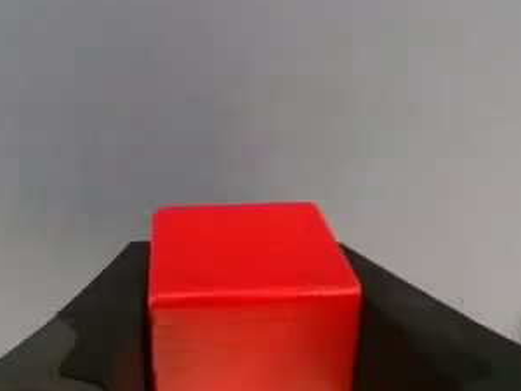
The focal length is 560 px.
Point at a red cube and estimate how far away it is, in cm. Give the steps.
Pixel: (250, 320)
Edges: (150, 327), (359, 320)
Apparent span = sqrt((359 - 150)**2 + (327 - 320)**2) = 209 px
Physical span ~ 3.0 cm
Depth = focal length * physical span / apparent span = 560 * 3.0 / 209 = 8.0 cm
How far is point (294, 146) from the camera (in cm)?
13.0
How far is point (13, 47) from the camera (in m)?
0.10
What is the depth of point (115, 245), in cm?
12.9
